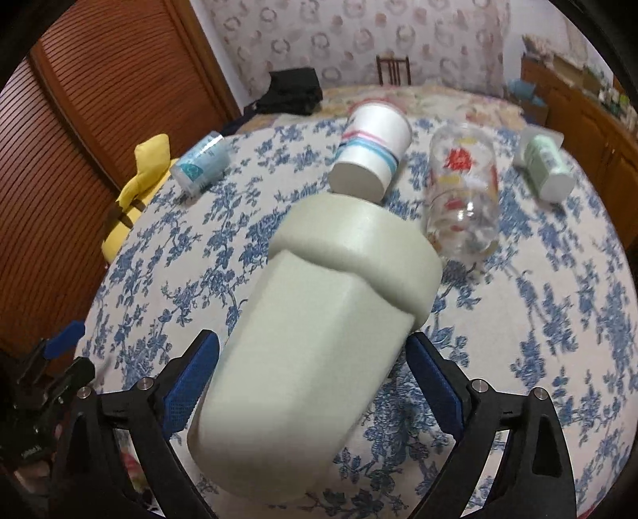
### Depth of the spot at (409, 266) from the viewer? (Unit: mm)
Roughly 94 millimeters.

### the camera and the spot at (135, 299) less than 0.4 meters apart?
Yes.

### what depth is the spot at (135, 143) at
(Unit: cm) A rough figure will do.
Roughly 63 centimeters.

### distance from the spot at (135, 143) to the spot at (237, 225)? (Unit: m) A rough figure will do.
Roughly 0.79 meters.

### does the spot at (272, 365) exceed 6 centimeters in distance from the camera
Yes.

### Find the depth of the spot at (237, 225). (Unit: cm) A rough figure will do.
Roughly 24 centimeters.

